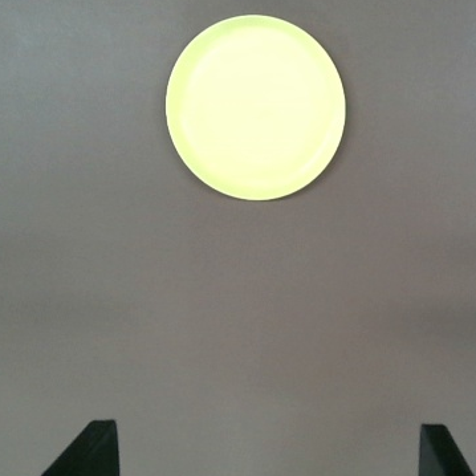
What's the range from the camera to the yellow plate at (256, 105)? about 0.543 m
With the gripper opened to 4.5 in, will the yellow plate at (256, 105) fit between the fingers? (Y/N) N
